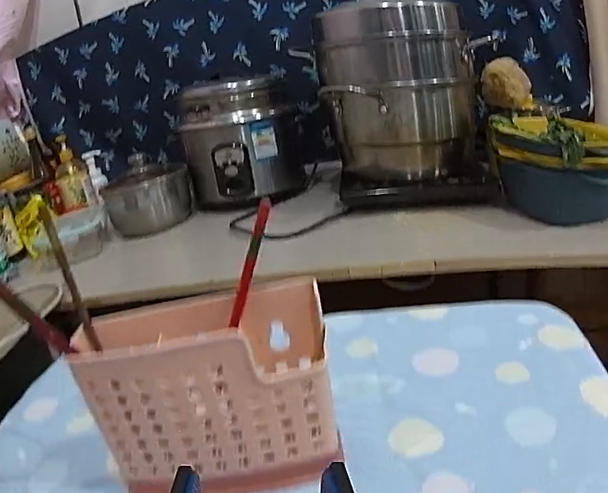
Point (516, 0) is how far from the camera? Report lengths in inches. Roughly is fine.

38 inches.

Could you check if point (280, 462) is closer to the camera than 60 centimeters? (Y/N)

Y.

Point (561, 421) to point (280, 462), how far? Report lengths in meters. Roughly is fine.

0.25 meters.

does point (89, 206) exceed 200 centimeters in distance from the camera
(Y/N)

N.

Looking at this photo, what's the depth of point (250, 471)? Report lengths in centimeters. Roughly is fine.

35 centimeters.

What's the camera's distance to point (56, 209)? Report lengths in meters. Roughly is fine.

1.08 meters.

